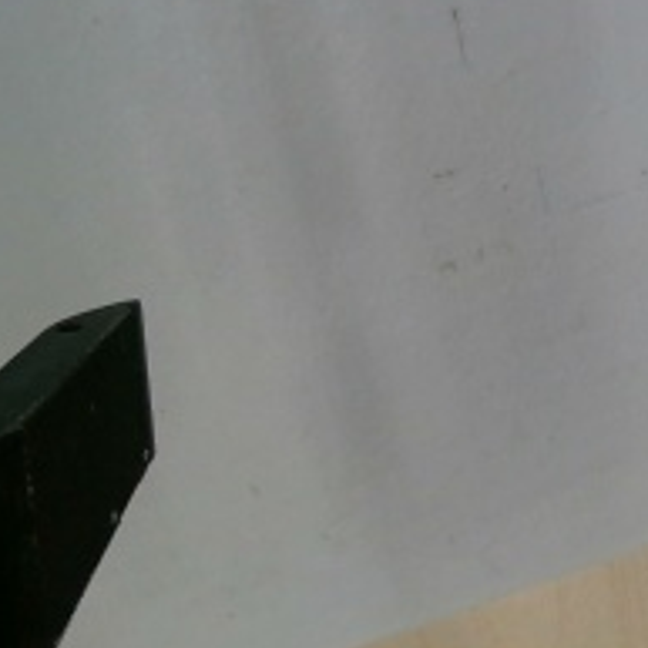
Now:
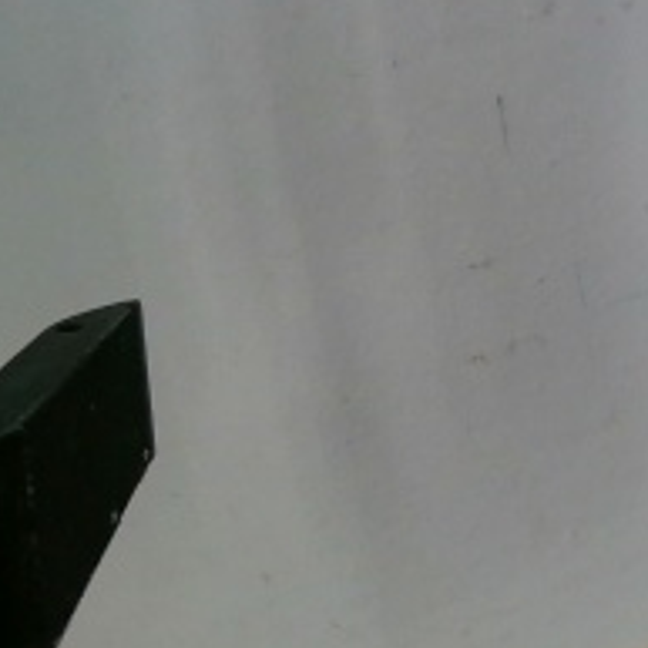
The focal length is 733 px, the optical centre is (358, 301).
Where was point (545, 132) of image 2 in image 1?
[500, 42]
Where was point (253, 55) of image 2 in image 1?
out of view
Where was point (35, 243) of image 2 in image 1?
[16, 167]
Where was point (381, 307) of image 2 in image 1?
[352, 218]
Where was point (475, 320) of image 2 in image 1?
[443, 229]
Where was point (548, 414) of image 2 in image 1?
[520, 320]
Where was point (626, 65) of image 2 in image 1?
out of view
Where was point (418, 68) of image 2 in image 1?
out of view
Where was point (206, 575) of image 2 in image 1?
[197, 490]
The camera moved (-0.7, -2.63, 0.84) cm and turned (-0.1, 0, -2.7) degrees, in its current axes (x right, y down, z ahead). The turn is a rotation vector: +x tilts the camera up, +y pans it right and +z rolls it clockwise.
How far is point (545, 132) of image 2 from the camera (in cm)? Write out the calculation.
In image 1: (500, 42)
Lens distortion: small
Corrected for the turn = (500, 42) rotated by (0.1, 0, 2.7) degrees = (512, 48)
Shift in y = 48 - 132 = -84 px
Pixels from centre = 48 - 301 = -253 px
Depth = (focal length × move down - pixels from centre × move ahead) / shift = (733 × (-2.63) - (-253) × 0.84) / (-84) = (-1927.79 - (-212.52)) / (-84) = -1715.27 / (-84) = 20.4 cm
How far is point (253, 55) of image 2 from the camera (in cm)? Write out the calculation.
In image 1: out of view, so can't triangulate
Estimated depth ≈ 18.7 cm
